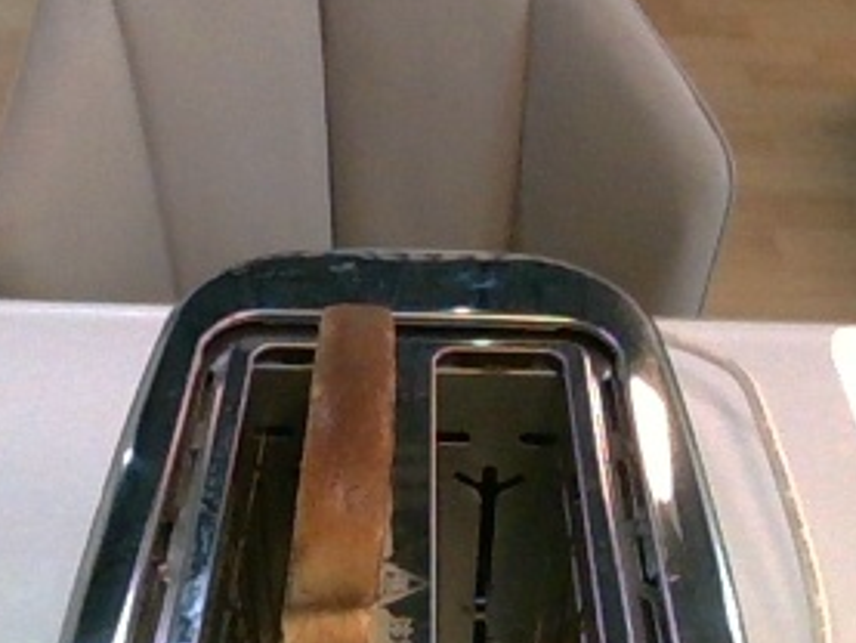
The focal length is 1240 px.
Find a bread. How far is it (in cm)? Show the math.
Pixel: (332, 530)
Endpoints: (290, 543), (385, 555)
Size in pixels = sqrt((385 - 290)^2 + (555 - 543)^2) = 96 px
Real size: about 2.0 cm
Distance = focal length * real size / size in pixels = 1240 * 2.0 / 96 = 25.8 cm
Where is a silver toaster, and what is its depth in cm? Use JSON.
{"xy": [403, 610], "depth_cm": 27.8}
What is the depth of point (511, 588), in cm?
40.8
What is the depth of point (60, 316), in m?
0.717
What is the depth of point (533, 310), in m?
0.369
